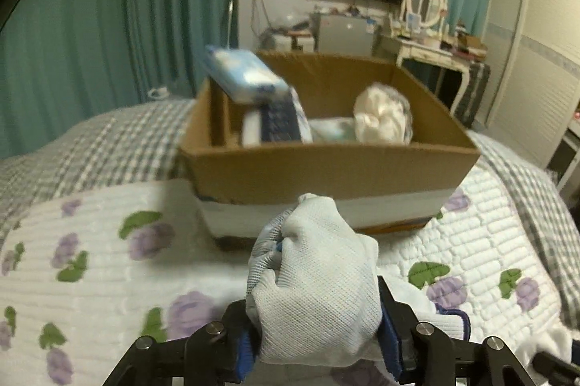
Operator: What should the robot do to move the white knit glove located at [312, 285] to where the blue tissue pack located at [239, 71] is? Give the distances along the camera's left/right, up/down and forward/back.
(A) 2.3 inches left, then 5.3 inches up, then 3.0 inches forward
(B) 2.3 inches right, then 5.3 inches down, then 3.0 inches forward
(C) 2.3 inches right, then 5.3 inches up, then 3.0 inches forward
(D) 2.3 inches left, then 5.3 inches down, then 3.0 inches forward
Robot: A
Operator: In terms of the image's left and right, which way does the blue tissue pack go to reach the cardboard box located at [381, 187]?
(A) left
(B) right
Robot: B
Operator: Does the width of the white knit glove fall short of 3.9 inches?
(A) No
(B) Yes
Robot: B
